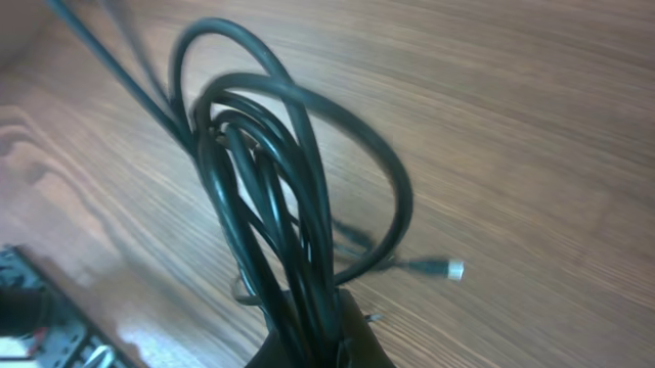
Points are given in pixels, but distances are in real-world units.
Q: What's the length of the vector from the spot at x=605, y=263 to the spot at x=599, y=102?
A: Roughly 19.5 centimeters in a straight line.
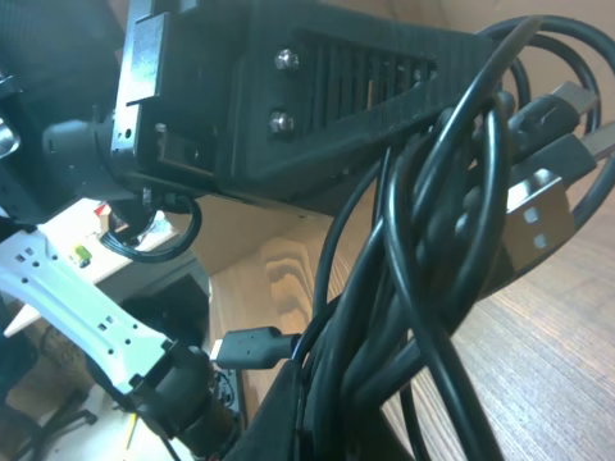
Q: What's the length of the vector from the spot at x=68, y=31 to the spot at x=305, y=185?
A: Roughly 13.4 centimeters in a straight line.
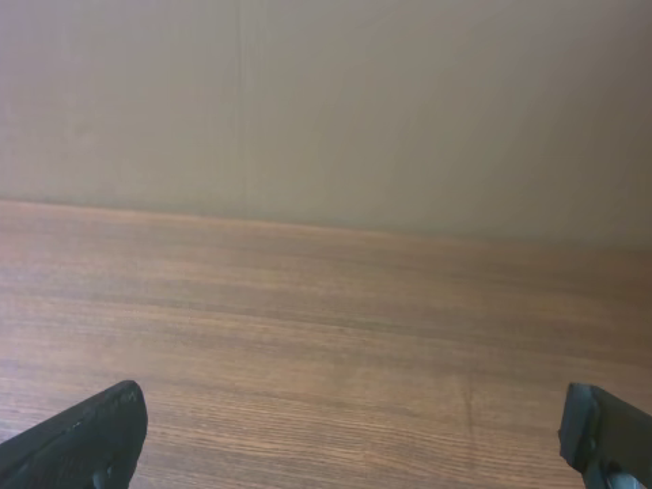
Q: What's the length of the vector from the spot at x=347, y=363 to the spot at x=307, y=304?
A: Roughly 9.8 centimeters in a straight line.
